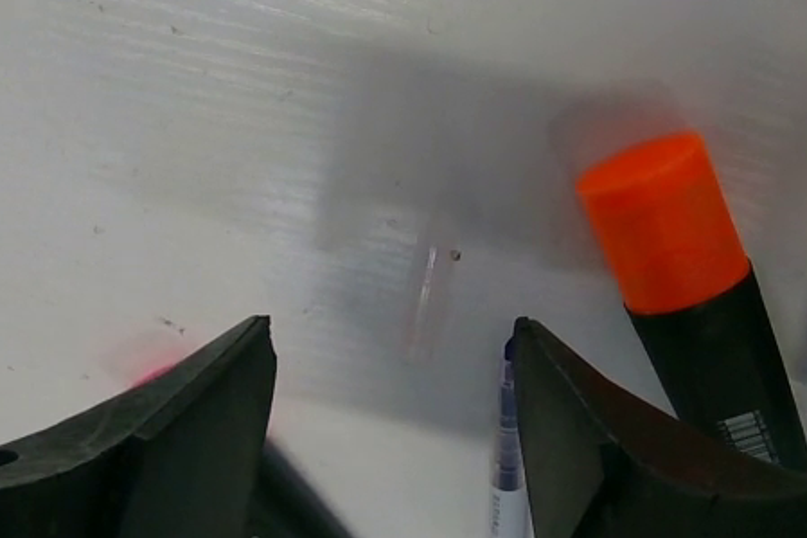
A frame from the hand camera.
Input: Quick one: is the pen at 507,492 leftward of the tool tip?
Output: no
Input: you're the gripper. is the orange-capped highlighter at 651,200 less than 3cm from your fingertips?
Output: no
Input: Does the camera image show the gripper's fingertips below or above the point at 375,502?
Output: above
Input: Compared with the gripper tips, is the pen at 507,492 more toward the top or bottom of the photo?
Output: bottom
